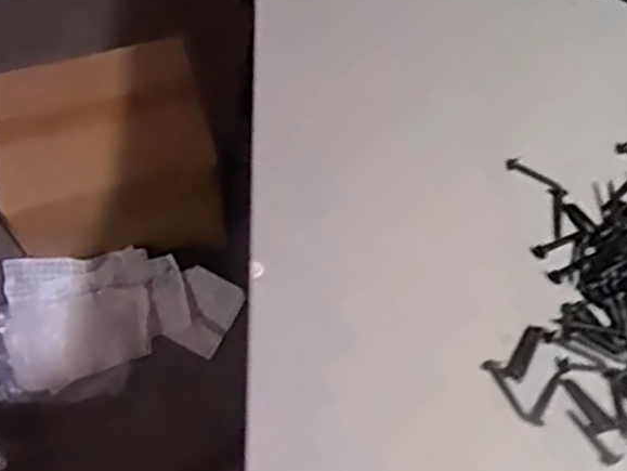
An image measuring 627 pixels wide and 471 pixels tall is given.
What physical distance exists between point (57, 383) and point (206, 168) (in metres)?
0.41

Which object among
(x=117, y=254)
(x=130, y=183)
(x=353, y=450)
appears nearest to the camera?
(x=353, y=450)

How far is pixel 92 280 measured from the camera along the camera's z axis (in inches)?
50.34

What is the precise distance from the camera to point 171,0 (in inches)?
65.95

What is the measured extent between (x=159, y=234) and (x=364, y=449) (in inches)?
37.17

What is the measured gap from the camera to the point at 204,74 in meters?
1.20

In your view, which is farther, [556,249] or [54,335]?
[54,335]

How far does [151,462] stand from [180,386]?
0.400 feet

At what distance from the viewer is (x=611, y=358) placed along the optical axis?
39.8 cm

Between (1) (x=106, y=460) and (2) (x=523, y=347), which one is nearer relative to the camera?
(2) (x=523, y=347)

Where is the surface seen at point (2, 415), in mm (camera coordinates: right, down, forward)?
(-461, 267, 1185)

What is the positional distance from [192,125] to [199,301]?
0.29 m

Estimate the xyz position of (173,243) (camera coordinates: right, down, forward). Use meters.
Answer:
(-0.225, 0.012, 1.294)

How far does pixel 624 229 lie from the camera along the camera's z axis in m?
0.43

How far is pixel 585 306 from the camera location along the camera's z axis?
0.41 m

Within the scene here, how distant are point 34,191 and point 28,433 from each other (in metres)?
0.36

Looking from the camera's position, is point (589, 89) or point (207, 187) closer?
point (589, 89)

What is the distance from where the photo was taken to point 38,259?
125.1cm

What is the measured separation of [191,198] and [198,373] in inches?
10.69

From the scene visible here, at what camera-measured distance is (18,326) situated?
1.24 meters

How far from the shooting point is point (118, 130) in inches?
46.96

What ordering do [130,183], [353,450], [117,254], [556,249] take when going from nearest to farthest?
[353,450], [556,249], [130,183], [117,254]

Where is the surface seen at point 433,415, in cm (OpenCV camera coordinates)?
(5.9, 8.8, 39.2)
